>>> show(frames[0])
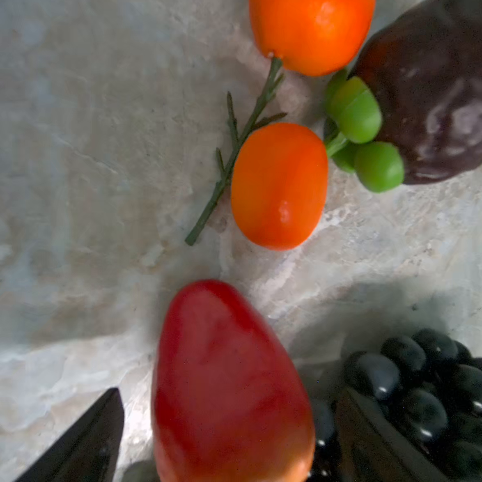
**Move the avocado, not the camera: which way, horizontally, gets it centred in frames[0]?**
left

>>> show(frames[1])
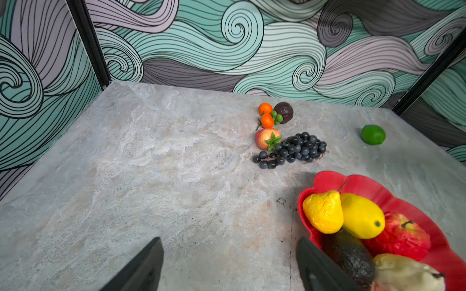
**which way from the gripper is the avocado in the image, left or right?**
right

